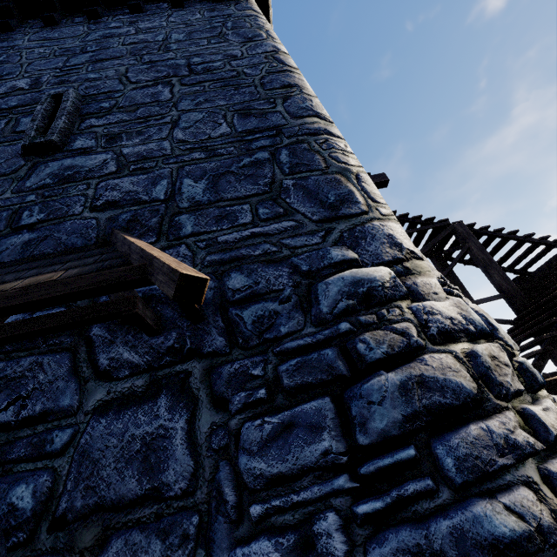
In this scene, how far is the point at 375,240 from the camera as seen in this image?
2.59m

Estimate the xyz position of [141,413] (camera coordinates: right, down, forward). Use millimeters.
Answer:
(-930, 918, 1889)

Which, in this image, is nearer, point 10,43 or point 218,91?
point 218,91

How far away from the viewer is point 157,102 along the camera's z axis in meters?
4.28

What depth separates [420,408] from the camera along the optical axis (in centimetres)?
161

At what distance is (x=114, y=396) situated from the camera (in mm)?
1959

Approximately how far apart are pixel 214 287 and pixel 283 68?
433 centimetres

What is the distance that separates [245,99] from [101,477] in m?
4.65

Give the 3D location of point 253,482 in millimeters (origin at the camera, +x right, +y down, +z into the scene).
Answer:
(-137, 1125, 1535)

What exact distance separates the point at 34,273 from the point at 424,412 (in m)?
2.92

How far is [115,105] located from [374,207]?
425cm

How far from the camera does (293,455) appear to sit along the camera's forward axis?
156 cm

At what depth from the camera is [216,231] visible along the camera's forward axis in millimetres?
2756

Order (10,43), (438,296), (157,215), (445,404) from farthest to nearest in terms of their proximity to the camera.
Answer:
(10,43) > (157,215) > (438,296) > (445,404)

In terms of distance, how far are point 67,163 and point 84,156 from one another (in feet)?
0.72

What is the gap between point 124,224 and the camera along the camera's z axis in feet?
9.46

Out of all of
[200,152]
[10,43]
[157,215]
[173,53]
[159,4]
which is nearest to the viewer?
[157,215]

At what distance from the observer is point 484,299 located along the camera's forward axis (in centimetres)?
705

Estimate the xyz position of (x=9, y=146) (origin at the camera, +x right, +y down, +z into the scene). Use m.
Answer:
(-3.69, -1.81, 3.82)

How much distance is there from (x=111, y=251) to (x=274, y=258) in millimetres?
1438

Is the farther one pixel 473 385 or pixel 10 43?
pixel 10 43

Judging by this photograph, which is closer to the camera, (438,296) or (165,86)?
(438,296)

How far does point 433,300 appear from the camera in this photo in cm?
227
